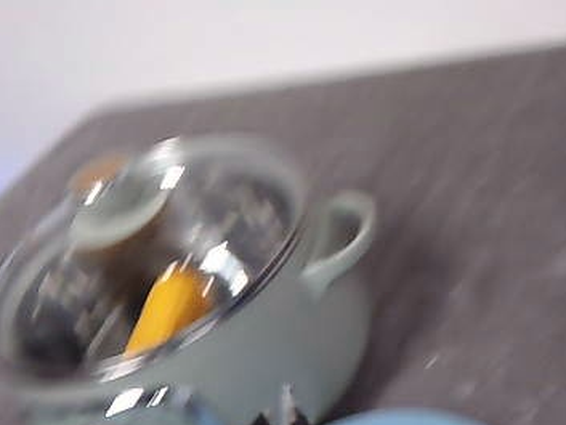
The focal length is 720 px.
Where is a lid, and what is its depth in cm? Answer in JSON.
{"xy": [125, 252], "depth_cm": 56.7}
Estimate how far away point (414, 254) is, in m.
0.577
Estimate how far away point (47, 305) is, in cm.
52.5
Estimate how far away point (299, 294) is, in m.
0.414
